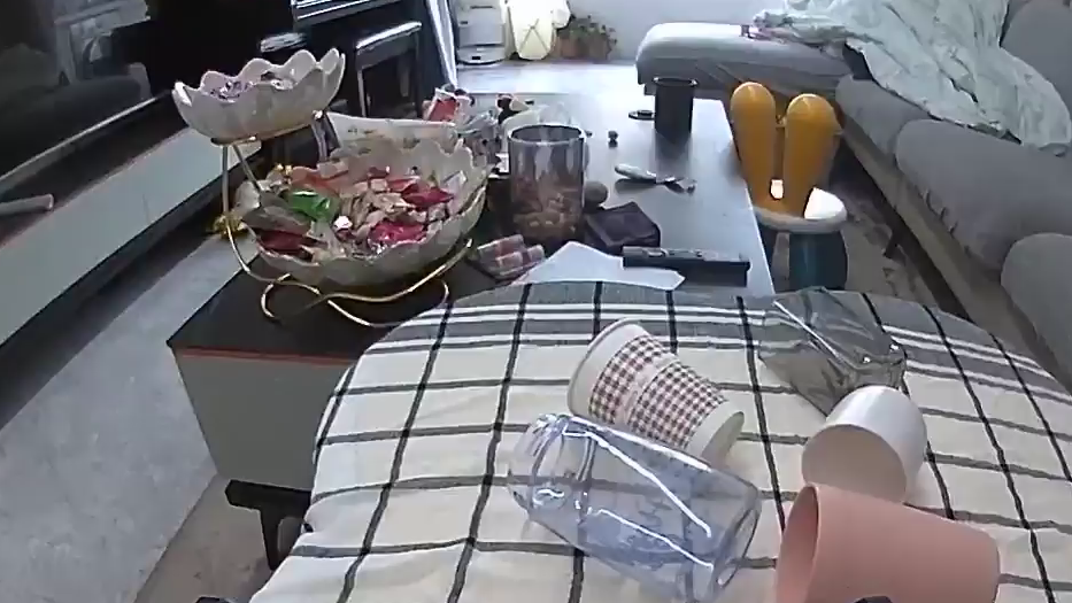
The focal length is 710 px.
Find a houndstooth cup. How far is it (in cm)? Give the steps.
Pixel: (654, 388)
Edge pixels: (581, 360), (742, 418)
Apparent span = √((742 − 581)² + (418 − 360)²) = 171 px
Real span ≈ 10.3 cm
Distance from the camera = focal length × real span / apparent span = 710 × 10.3 / 171 = 42.8 cm
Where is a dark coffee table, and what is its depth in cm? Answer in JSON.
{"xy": [698, 196], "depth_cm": 106.6}
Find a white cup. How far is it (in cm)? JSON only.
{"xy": [866, 441], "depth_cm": 36.1}
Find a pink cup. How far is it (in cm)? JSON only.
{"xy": [891, 573], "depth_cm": 28.9}
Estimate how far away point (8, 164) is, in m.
1.426
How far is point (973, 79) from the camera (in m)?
1.679
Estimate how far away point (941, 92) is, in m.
1.679
